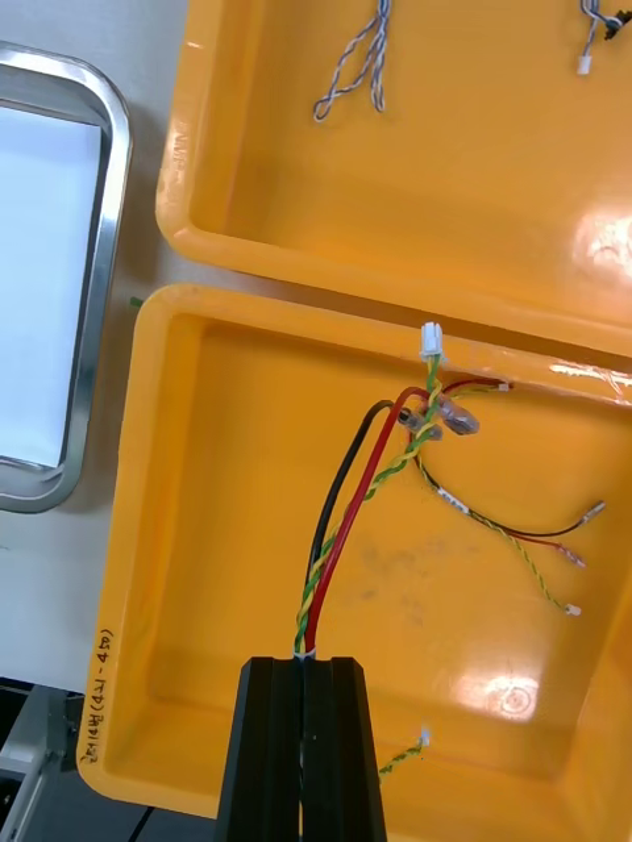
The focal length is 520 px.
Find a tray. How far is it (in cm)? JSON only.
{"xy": [113, 145], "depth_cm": 27.4}
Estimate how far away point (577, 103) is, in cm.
28.4
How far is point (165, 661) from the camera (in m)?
0.363
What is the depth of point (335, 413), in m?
0.326
